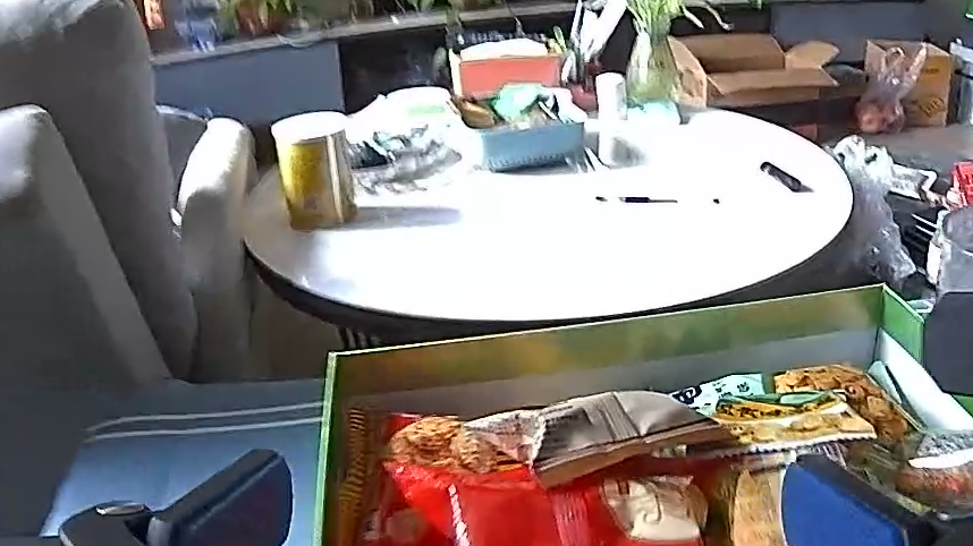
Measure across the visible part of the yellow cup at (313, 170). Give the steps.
Actual size: about 8.2 cm
Edges: (280, 176), (352, 165)
Apparent size = sqrt((352 - 280)^2 + (176 - 165)^2) = 73 px
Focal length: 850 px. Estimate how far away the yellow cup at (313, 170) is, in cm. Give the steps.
Depth = focal length * actual size / apparent size = 850 * 8.2 / 73 = 95.5 cm
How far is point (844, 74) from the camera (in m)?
2.532
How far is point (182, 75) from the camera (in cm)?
214.0
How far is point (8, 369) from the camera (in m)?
0.487
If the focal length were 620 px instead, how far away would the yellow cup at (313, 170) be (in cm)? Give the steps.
Depth = focal length * actual size / apparent size = 620 * 8.2 / 73 = 69.6 cm
